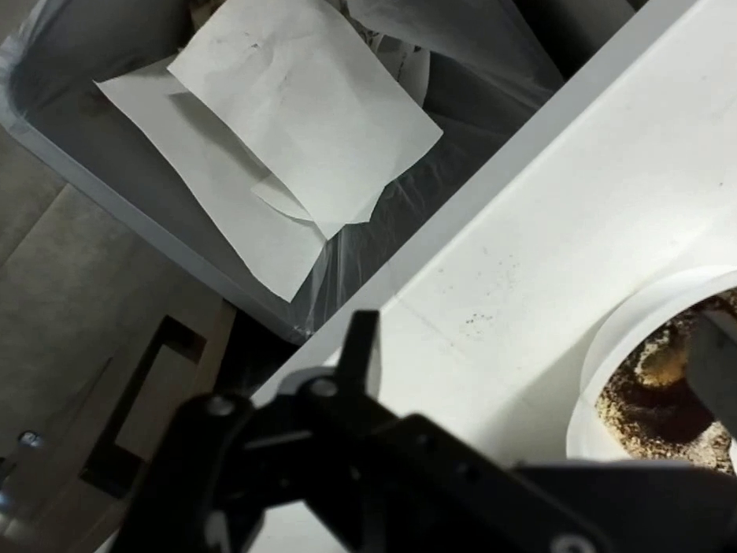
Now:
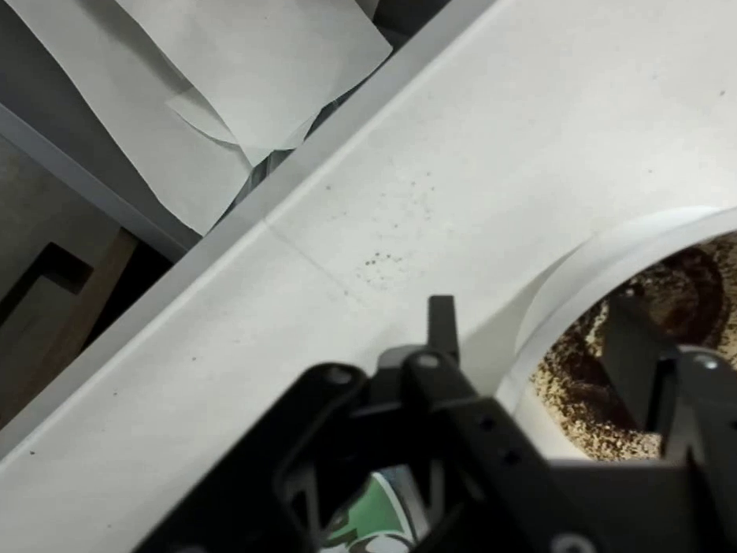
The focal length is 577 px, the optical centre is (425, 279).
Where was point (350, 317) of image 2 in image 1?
[455, 362]
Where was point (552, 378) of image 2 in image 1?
[610, 403]
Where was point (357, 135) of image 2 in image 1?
[460, 234]
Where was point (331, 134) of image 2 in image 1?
[439, 232]
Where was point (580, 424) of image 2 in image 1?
[635, 440]
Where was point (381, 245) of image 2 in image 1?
[477, 308]
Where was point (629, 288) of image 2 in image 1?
[665, 329]
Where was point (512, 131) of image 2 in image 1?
[569, 223]
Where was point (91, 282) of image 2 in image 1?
[207, 350]
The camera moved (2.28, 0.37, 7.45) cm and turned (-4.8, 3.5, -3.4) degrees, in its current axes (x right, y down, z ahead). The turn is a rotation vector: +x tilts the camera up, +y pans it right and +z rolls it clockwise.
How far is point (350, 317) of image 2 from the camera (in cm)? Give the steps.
Match in image 1: (455, 362)
Lens distortion: small
Corrected for the turn = (455, 362) rotated by (4.8, -3.5, 3.4) degrees = (416, 314)
Disparity in x = 416 - 350 = 66 px
Pixels from centre = 416 - 425 = -9 px
Depth = (focal length * move right - pixels from centre * move ahead) / disparity = (577 * 2.28 - (-9) * 7.45) / 66 = (1315.56 - (-67.05)) / 66 = 1382.61 / 66 = 20.9 cm
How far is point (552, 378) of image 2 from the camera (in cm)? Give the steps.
Match in image 1: (610, 403)
Lens distortion: small
Corrected for the turn = (610, 403) rotated by (4.8, -3.5, 3.4) degrees = (563, 361)
Disparity in y = 361 - 378 = -17 px
Pixels from centre = 361 - 279 = 82 px
Depth = (focal length * move down - pixels from centre * move ahead) / disparity = (577 * 0.37 - 82 * 7.45) / (-17) = (213.49 - 610.9) / (-17) = -397.41 / (-17) = 23.4 cm
